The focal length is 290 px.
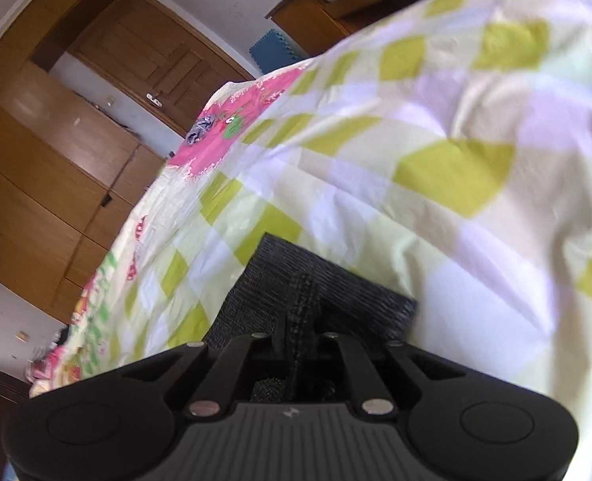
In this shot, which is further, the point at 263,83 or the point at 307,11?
the point at 307,11

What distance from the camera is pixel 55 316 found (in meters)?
1.832

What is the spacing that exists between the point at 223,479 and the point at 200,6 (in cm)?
282.4

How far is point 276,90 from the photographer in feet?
1.727

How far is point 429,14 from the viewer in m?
0.203

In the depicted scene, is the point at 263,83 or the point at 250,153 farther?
the point at 263,83

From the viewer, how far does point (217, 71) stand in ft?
7.772

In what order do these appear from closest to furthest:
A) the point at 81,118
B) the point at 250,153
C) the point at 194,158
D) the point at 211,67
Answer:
the point at 250,153 < the point at 194,158 < the point at 81,118 < the point at 211,67

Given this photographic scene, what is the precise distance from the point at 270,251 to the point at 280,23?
1309 millimetres

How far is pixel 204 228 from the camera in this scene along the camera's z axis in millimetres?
300

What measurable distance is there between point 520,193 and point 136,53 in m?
2.914

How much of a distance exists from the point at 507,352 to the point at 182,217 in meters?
0.457

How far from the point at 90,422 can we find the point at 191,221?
1.029 ft

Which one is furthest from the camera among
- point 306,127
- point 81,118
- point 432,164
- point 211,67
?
point 211,67

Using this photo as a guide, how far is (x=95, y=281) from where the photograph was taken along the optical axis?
2.979ft

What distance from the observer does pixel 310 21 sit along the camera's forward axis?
3.055 ft

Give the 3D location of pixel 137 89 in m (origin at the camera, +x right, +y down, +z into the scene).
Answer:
(-1.383, -1.346, 2.092)

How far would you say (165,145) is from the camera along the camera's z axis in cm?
237.5

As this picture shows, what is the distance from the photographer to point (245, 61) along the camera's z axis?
243.7cm

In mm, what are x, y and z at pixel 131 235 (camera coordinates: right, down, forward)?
(-443, -16, 713)

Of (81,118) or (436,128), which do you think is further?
(81,118)

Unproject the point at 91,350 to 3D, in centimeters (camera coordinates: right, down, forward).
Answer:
(-46.0, 24.4, 51.6)

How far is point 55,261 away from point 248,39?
2.386 meters
